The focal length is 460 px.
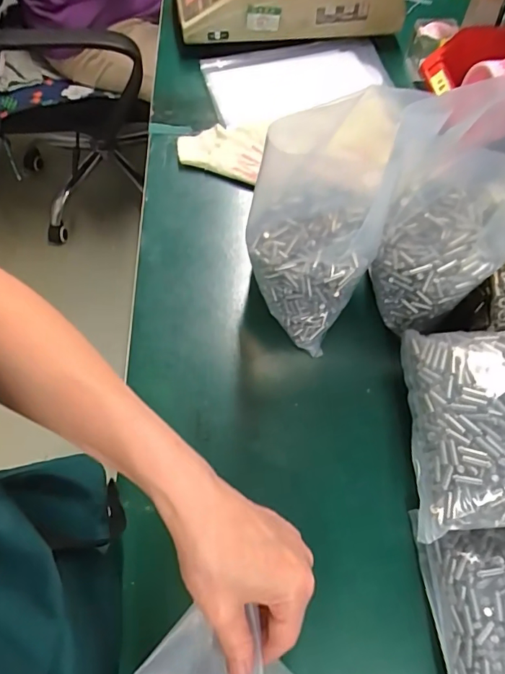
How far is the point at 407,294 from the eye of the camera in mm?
446

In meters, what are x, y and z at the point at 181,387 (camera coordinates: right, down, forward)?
(-0.073, 0.052, 0.477)

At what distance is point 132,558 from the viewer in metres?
0.397

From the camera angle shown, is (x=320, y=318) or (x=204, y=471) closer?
(x=204, y=471)

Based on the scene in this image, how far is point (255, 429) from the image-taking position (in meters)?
0.450

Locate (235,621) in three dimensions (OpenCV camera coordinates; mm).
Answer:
(-9, 153, 249)

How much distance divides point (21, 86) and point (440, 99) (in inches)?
40.20

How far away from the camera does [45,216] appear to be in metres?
1.410

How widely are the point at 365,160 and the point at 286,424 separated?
0.860 ft

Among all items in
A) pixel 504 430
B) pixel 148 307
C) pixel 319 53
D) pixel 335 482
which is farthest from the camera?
pixel 319 53

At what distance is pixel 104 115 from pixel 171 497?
1.047m

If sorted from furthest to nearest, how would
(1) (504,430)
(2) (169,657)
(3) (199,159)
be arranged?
1. (3) (199,159)
2. (1) (504,430)
3. (2) (169,657)

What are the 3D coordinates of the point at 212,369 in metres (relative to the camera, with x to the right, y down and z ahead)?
(-0.041, 0.034, 0.478)

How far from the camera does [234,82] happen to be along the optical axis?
2.196 ft

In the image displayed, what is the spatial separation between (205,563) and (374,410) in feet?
0.885

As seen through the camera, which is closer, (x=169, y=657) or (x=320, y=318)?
(x=169, y=657)

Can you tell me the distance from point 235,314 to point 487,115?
29.4 cm

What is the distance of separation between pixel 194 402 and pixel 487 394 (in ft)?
0.870

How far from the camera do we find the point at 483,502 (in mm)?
353

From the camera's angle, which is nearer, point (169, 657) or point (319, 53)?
point (169, 657)

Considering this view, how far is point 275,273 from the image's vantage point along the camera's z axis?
437 mm

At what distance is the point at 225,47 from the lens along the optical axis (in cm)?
67.0

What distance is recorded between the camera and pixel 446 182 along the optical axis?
1.439 ft
